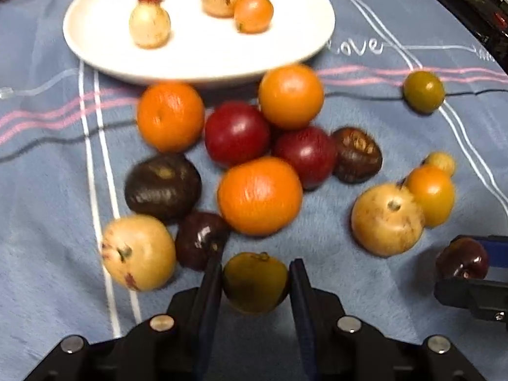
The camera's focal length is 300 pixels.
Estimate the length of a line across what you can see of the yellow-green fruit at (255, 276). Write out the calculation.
True span ≈ 2.6 cm
Edge pixels: (255, 252), (255, 315)
Span in pixels = 315 − 252 = 63 px
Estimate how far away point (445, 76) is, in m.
0.270
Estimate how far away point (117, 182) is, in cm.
18.0
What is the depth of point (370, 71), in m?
0.254
